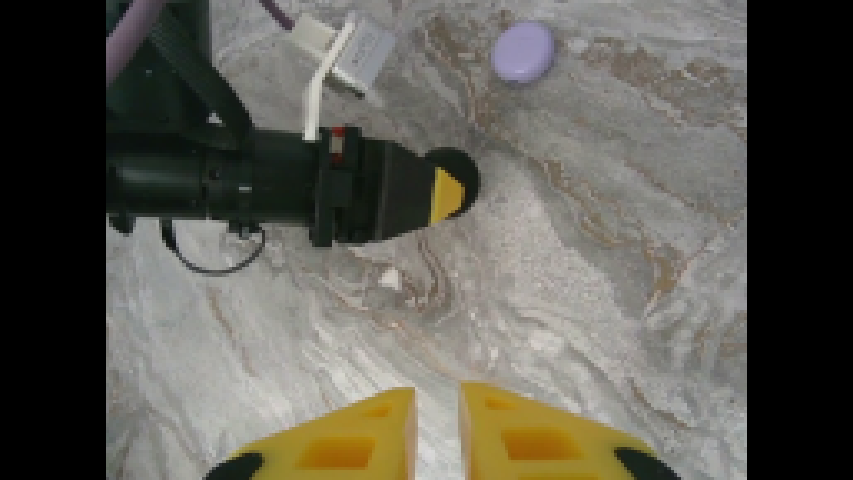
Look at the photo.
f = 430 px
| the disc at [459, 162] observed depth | 29.4 cm. |
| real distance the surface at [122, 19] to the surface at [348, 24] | 11.1 cm. |
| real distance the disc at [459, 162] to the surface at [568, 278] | 10.8 cm. |
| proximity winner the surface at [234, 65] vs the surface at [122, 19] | The surface at [122, 19]. |
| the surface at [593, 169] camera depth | 30.2 cm. |
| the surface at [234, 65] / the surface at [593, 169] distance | 45.7 cm. |
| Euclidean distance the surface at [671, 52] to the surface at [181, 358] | 51.8 cm. |
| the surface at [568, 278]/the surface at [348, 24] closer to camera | The surface at [348, 24]. |
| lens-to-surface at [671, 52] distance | 29.6 cm. |
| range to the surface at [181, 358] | 44.8 cm. |
